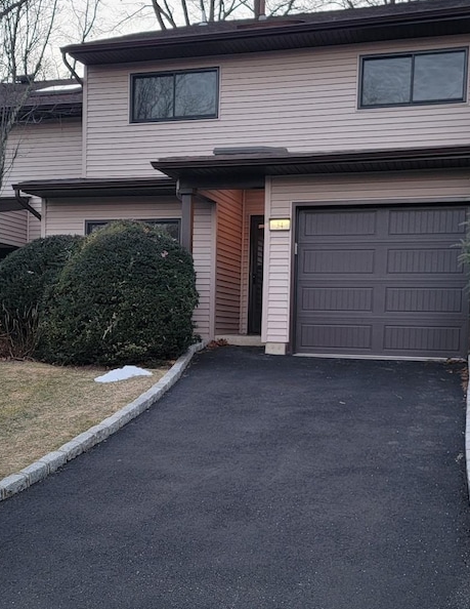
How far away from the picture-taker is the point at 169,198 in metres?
12.7

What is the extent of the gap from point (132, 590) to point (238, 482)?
5.63ft

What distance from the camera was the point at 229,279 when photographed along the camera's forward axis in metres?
13.0

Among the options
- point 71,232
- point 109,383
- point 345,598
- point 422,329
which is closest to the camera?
point 345,598

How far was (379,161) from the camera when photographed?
982cm

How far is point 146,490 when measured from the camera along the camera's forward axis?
4.94 metres

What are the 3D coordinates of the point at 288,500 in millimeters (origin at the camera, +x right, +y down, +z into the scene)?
(396, 1458, 4729)

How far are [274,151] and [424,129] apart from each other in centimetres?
271

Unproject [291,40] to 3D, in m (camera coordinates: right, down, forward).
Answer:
(1.05, -4.91, 12.29)

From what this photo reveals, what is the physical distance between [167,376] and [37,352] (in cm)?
263

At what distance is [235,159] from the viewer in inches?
406

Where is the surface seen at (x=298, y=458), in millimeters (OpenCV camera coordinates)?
(561, 1363, 5642)

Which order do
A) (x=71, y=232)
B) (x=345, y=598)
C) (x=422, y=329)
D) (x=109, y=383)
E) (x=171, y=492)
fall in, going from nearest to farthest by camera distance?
1. (x=345, y=598)
2. (x=171, y=492)
3. (x=109, y=383)
4. (x=422, y=329)
5. (x=71, y=232)

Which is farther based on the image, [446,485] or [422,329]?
[422,329]

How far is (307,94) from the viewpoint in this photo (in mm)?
12419

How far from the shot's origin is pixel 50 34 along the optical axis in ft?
39.6

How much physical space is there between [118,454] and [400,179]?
22.0 ft

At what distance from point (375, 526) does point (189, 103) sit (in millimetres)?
10598

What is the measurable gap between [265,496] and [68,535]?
1.47 m

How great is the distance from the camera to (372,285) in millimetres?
10352

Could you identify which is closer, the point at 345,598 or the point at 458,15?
the point at 345,598

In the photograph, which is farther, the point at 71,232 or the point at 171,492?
the point at 71,232

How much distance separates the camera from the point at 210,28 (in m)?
14.7
